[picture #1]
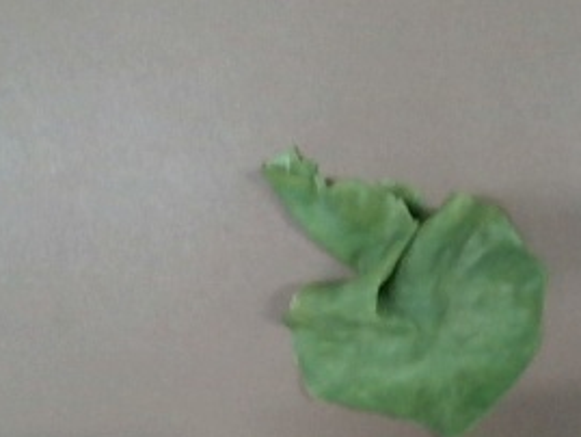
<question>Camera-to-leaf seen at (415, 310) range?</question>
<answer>It's roughly 34.3 cm from the lens.</answer>
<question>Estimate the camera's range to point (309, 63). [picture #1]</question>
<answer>Point (309, 63) sits about 34.8 cm away.</answer>
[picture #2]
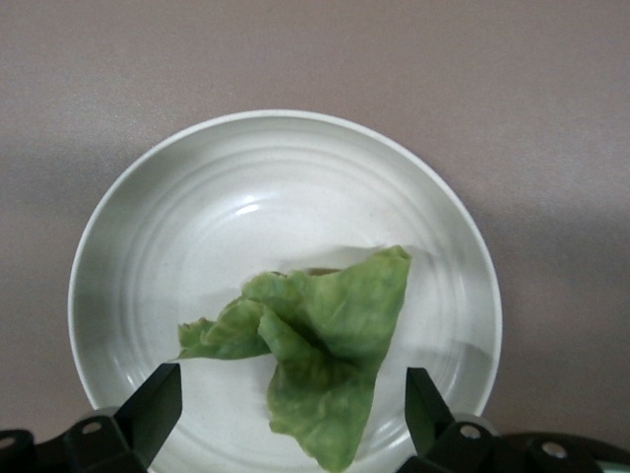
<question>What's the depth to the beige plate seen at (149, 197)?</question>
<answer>Maybe 17.4 cm.</answer>
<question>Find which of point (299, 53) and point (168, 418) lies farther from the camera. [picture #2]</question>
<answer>My answer is point (299, 53).</answer>
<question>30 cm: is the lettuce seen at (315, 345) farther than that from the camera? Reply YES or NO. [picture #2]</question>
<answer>NO.</answer>
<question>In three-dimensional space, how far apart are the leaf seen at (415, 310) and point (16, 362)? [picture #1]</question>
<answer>Around 17.1 cm, point to point.</answer>
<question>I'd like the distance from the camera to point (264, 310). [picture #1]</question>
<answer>The depth is 35.2 cm.</answer>
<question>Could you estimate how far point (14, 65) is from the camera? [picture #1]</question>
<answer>Close to 35.9 cm.</answer>
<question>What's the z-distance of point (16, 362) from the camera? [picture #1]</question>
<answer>It's roughly 36.2 cm from the lens.</answer>
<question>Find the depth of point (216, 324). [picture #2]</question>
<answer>Close to 17.7 cm.</answer>
